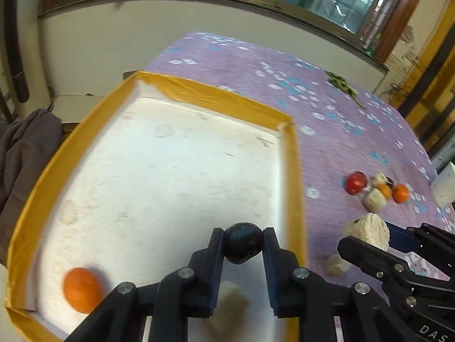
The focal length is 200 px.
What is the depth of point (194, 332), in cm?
12.5
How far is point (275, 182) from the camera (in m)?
0.241
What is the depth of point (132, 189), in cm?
17.7
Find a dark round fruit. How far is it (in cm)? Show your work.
Pixel: (242, 239)
Endpoints: (242, 222), (242, 263)
Size in the image = 263 - 222 = 41 px
Physical size: about 2.5 cm
Depth = focal length * physical size / size in the image = 200 * 2.5 / 41 = 12.2 cm
